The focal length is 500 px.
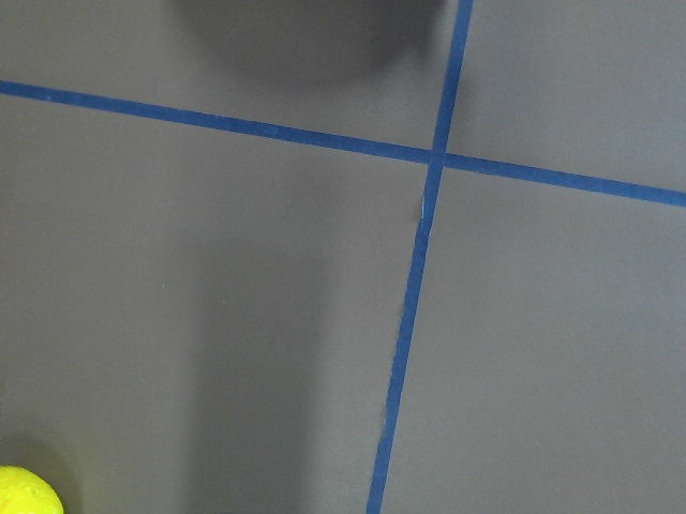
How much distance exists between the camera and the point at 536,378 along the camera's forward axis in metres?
0.349

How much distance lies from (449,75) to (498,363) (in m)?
0.207

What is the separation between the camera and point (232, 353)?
35.9cm

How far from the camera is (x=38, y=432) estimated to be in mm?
366

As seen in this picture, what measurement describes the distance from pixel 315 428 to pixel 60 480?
19.4 centimetres

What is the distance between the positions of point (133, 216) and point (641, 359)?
376 millimetres

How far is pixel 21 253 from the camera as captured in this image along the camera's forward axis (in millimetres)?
366

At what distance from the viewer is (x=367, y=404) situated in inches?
13.97

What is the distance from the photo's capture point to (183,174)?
14.20 inches

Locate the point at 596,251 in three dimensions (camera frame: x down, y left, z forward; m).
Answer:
(-0.003, -0.177, 0.347)

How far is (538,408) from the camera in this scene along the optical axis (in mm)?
349

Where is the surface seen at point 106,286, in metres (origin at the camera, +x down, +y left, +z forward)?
(0.023, 0.174, 0.363)

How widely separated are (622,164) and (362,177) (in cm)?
18.1

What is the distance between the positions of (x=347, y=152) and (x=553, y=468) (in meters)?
0.267

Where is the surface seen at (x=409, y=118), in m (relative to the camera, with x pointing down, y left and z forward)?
(-0.098, -0.047, 0.353)

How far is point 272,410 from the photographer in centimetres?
35.8

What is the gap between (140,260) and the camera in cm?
36.2

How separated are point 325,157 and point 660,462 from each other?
12.57 inches
